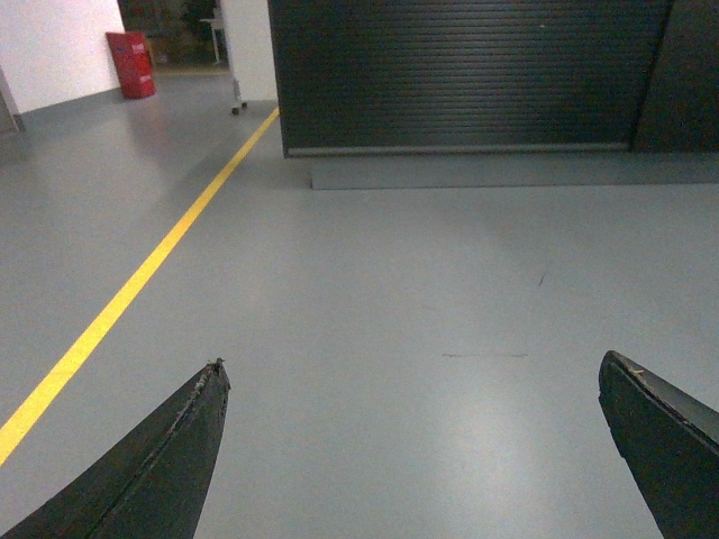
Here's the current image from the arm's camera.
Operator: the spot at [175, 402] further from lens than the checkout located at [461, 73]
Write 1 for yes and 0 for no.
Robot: 0
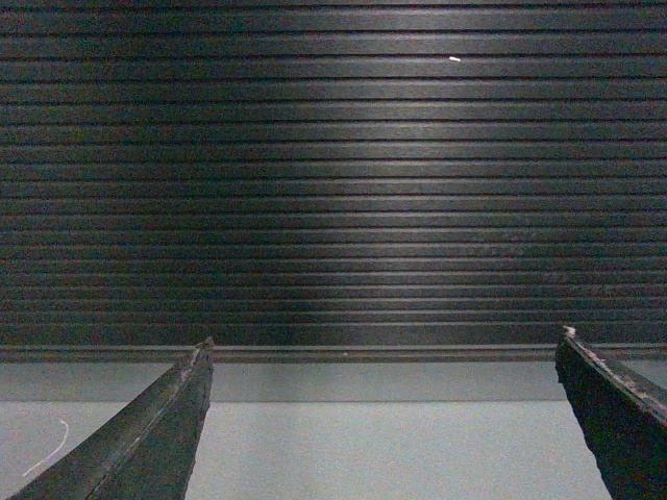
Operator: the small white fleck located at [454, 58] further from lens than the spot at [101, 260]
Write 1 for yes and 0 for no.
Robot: 0
